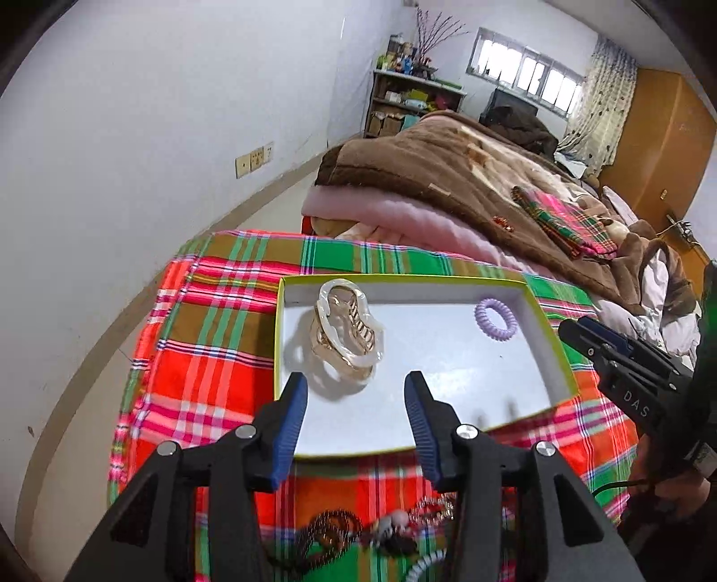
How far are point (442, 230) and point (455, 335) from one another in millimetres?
245

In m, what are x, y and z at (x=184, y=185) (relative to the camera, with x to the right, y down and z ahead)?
(-0.568, -0.413, 0.732)

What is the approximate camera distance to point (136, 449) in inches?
5.60

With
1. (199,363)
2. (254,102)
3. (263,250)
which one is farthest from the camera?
(254,102)

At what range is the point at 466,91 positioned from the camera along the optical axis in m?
1.720

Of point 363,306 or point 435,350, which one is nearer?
point 363,306

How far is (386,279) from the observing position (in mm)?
259

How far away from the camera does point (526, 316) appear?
283mm

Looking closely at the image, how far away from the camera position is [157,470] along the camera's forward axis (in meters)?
0.053

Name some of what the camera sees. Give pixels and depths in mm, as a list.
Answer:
- box (544,324): 258 mm

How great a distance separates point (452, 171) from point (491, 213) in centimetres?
12.3

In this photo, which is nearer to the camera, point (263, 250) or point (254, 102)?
point (263, 250)

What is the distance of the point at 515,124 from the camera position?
1.524 metres

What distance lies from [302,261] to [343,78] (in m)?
1.692

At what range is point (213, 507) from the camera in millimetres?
46

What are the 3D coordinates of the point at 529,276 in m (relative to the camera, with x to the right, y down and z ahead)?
(0.266, -0.049, 0.355)

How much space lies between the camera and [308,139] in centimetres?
132.9

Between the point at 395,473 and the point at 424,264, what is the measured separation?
0.232 meters
